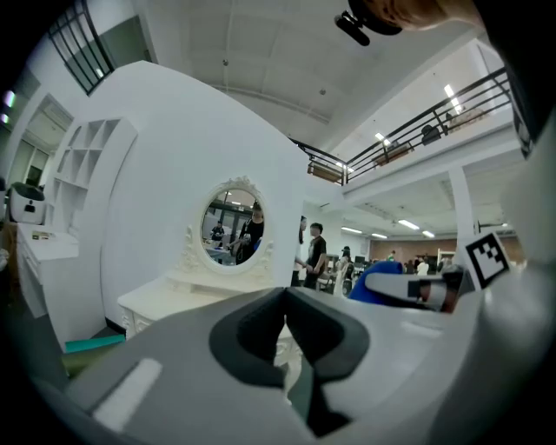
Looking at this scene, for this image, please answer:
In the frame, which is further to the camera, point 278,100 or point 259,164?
point 278,100

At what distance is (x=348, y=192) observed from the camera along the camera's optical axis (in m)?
3.052

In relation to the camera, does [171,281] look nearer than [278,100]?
Yes

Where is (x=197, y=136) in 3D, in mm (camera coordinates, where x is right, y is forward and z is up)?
(-731, 911, 745)

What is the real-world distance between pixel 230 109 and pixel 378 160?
3043 mm

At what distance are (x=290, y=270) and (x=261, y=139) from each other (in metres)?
1.173

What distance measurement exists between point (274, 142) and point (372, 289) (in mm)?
1288

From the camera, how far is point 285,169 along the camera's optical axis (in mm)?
1103

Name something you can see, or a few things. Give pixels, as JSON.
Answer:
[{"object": "oval vanity mirror", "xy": [232, 221]}]

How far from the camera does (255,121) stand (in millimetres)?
1082

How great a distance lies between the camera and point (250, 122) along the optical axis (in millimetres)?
1064

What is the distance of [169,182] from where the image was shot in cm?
82.2

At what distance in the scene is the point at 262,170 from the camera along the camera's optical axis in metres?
1.034

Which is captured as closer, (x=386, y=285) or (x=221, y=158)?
(x=386, y=285)

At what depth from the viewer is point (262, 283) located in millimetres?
916

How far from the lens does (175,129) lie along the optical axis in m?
0.848

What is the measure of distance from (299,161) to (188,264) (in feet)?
4.139

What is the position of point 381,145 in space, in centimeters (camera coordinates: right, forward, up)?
(233.7, 237.5, 179.9)
